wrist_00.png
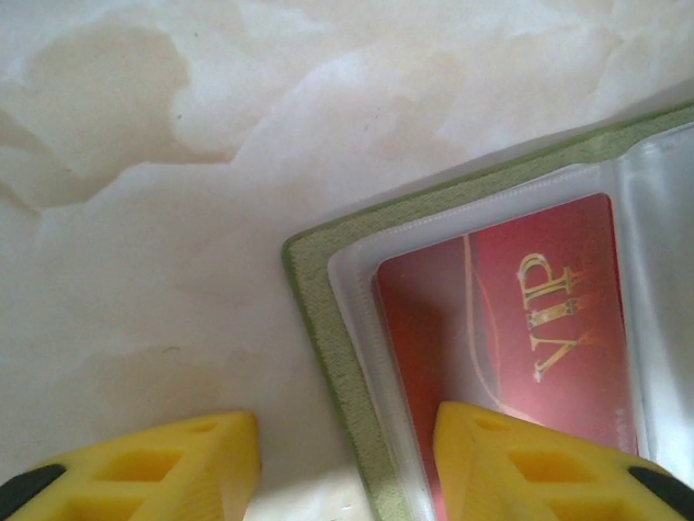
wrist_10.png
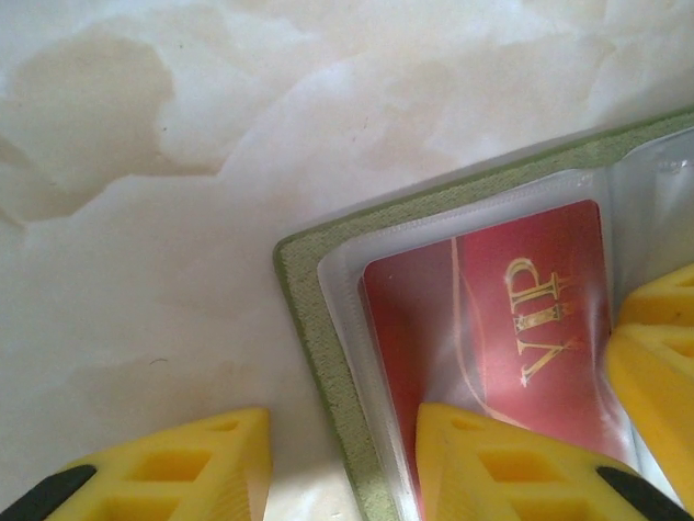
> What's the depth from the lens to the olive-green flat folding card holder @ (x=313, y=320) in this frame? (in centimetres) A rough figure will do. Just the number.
9
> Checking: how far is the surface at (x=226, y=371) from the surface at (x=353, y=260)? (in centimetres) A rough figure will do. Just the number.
3
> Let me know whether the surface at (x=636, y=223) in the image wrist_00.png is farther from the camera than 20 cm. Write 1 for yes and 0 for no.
0
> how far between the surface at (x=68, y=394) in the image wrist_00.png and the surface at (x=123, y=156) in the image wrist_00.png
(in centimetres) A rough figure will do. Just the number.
5
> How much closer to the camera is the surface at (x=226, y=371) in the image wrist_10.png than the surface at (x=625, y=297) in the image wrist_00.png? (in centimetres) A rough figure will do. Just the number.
2
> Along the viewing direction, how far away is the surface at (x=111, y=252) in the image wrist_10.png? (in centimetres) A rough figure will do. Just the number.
8
